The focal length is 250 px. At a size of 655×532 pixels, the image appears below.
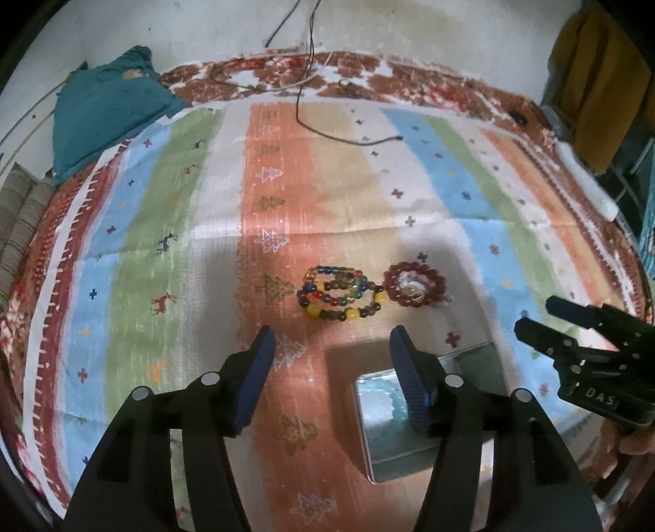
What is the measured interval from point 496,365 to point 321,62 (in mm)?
904

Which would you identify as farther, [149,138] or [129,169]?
[149,138]

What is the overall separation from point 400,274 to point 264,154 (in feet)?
0.97

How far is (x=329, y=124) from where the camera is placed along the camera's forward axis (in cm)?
45.6

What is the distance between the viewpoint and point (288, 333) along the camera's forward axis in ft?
0.80

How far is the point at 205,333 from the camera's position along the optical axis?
0.23m

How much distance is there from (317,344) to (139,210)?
33.8 centimetres

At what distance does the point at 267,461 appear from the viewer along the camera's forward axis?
173mm

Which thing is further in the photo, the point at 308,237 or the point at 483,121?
the point at 483,121

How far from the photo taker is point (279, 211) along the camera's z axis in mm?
325

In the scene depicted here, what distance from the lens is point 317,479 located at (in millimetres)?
171

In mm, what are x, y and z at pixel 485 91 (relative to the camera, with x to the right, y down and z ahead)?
(650, -759, 712)

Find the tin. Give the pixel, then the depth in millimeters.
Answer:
(393,430), 205 millimeters

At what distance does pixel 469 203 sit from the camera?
15.14 inches

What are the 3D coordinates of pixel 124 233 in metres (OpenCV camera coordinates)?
(-0.309, -0.055, 0.279)

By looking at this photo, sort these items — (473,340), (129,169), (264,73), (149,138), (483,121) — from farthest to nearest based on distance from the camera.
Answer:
(483,121)
(264,73)
(149,138)
(129,169)
(473,340)

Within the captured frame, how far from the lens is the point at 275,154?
0.39m

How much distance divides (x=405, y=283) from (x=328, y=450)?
0.674 ft
